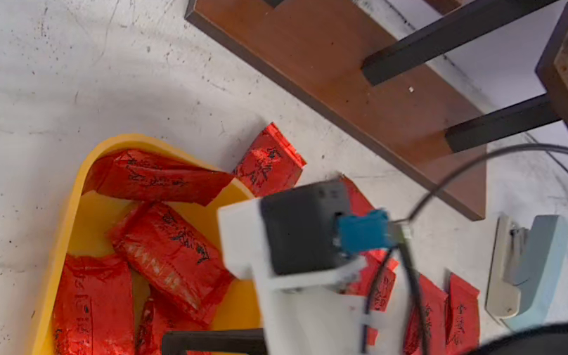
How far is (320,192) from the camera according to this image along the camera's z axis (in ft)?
0.634

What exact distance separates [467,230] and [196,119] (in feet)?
1.401

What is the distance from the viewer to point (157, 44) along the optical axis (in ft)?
1.407

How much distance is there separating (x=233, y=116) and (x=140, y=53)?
4.27 inches

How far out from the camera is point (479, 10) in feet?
1.725

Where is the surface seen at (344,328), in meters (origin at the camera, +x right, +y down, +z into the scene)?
(0.022, 0.059, 0.210)

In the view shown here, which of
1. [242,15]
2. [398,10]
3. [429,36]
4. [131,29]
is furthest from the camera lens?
[398,10]

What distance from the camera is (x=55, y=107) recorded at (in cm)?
34.1

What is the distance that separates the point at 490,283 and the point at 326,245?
0.592 metres

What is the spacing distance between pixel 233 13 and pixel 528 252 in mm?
485

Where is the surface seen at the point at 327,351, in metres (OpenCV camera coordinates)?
(0.015, 0.066, 0.203)

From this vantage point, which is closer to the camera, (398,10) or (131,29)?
(131,29)

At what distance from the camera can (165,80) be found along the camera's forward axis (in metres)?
0.426

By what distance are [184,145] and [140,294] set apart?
136 mm

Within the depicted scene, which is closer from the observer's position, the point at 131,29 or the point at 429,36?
the point at 131,29

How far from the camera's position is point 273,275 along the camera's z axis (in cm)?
19.4

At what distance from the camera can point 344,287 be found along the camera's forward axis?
0.690 ft

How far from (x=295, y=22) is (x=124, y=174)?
297 millimetres

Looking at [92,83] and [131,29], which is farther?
[131,29]

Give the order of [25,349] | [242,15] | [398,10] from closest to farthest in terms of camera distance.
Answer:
[25,349]
[242,15]
[398,10]

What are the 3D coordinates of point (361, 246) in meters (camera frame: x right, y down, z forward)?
(0.026, 0.025, 0.196)

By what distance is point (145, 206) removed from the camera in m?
0.363

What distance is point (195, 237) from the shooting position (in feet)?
1.190
